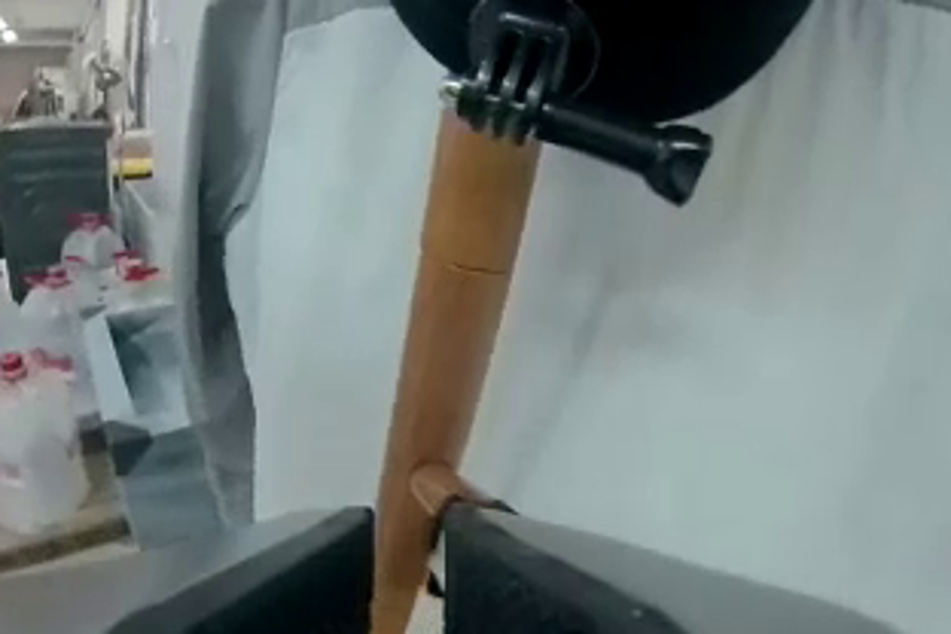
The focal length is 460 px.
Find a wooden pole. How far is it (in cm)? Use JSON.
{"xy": [480, 184], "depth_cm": 12.7}
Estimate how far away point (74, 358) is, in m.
1.256
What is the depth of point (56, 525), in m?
1.068
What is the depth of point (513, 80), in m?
0.102
